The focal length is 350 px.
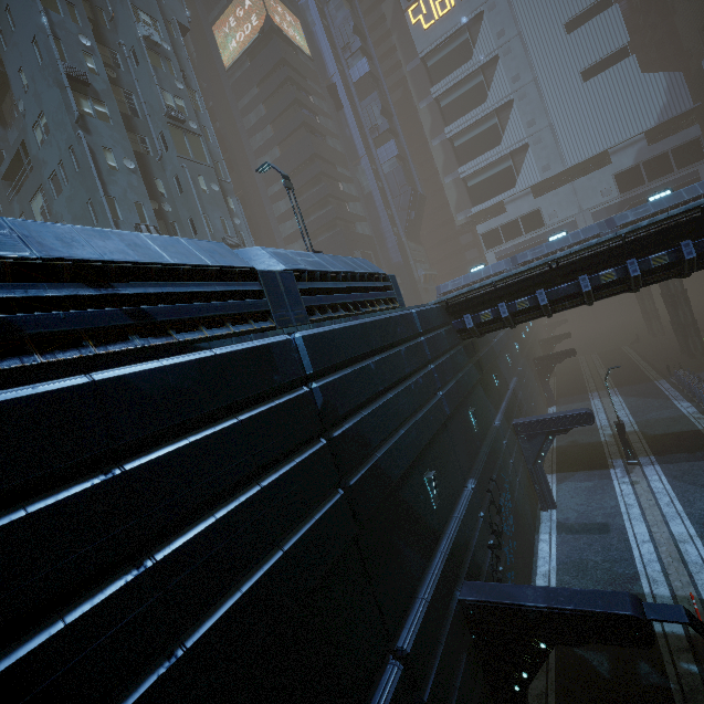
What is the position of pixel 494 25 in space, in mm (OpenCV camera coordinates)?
(18240, -41706, 45285)

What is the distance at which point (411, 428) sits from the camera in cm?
891

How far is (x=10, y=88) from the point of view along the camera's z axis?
23866 mm

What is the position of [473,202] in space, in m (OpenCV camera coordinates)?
(17.96, -22.01, 52.30)

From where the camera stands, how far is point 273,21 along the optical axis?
42.5m

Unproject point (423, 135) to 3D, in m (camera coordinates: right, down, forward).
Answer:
(13.25, -39.95, 65.31)

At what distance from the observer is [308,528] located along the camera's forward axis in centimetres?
524

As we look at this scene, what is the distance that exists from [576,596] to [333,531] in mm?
5730

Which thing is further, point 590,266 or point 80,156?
point 80,156

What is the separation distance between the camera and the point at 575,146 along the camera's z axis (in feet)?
142

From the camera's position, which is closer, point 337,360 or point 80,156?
point 337,360

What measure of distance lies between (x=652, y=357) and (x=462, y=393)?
38.4m

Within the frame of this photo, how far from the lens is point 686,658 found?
1006cm

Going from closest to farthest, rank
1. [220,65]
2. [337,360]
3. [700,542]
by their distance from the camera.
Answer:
[337,360] → [700,542] → [220,65]

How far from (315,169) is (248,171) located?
9705 millimetres

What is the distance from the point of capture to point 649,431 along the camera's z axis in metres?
23.2

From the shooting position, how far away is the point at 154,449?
3.85 meters

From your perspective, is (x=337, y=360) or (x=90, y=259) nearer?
(x=90, y=259)

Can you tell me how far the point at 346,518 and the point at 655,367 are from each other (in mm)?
41962

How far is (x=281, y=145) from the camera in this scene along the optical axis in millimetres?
45027

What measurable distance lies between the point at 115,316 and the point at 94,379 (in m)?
1.07

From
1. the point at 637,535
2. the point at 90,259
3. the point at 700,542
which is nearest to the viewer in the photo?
the point at 90,259

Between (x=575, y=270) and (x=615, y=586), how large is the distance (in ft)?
38.1
